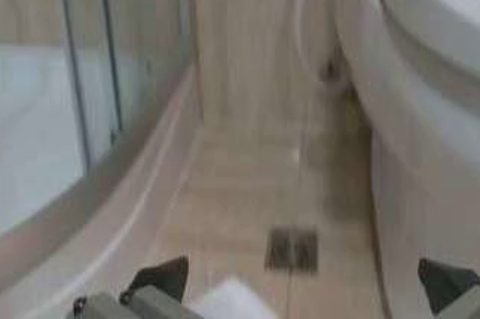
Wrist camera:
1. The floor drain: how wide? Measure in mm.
Approximately 98 mm.
